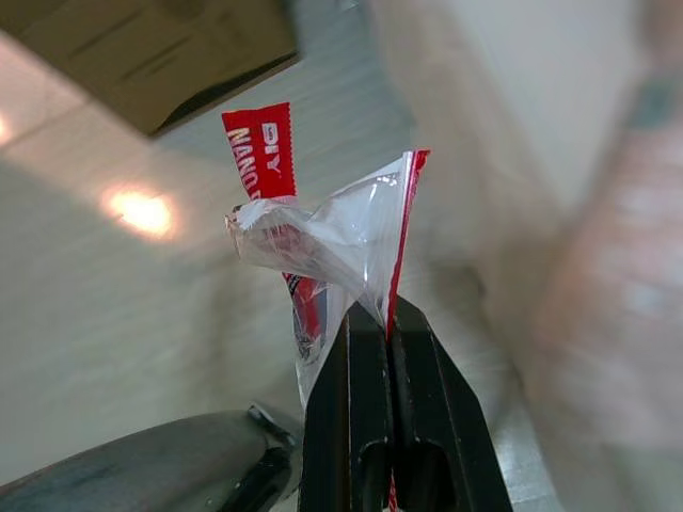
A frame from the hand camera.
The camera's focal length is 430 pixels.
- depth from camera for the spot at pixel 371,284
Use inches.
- 4 in
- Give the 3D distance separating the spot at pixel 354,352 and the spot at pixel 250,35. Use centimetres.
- 95 cm
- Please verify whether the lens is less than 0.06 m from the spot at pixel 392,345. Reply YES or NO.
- NO
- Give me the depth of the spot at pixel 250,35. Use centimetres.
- 89 cm
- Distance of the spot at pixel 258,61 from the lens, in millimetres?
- 942 mm
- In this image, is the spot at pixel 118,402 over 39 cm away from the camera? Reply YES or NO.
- YES
